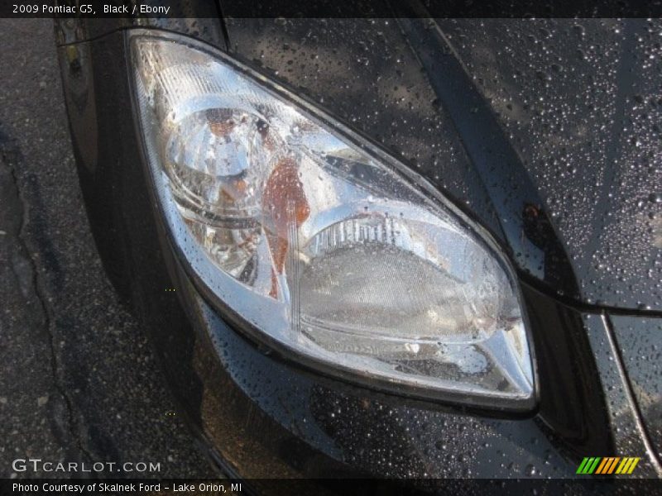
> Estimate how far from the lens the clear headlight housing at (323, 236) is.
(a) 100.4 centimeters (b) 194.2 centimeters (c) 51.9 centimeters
(a) 100.4 centimeters
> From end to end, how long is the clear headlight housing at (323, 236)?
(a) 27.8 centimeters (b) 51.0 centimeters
(b) 51.0 centimeters
